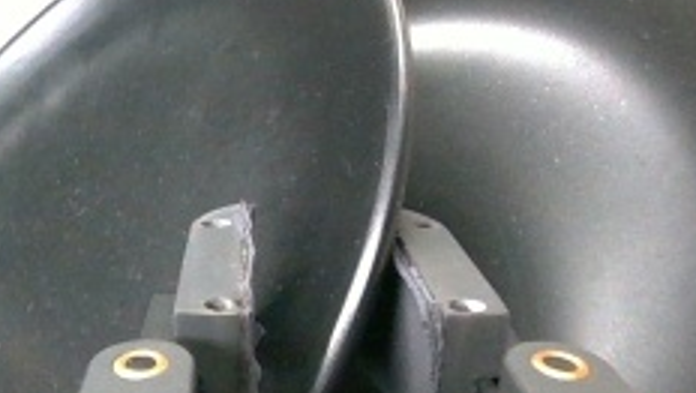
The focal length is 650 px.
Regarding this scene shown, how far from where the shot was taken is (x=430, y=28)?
0.571 ft

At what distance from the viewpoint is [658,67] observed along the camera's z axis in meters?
0.14

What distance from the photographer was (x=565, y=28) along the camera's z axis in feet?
0.50

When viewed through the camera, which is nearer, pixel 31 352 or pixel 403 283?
pixel 403 283

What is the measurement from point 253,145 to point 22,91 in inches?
4.20

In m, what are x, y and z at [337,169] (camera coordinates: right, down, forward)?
(-0.002, -0.005, 0.121)

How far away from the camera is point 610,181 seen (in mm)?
135

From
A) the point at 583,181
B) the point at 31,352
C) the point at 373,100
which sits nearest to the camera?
the point at 373,100

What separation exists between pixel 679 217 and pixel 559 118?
1.34 inches

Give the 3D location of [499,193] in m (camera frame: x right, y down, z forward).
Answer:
(0.032, 0.000, 0.148)

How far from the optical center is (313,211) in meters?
0.12

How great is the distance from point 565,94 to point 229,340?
0.10 meters

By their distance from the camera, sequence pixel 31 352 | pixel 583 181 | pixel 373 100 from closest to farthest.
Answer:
pixel 373 100 < pixel 583 181 < pixel 31 352

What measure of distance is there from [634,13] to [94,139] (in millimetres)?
155

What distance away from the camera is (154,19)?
20.2 centimetres

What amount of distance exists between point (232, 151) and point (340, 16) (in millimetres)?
53

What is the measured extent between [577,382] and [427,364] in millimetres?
16

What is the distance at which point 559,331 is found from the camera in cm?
12.4

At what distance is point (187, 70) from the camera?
0.19 metres

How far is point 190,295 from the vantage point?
73 millimetres

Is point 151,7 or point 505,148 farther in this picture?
point 151,7

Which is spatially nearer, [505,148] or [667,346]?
[667,346]

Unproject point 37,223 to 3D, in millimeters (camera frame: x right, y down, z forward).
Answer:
(-103, 9, 204)
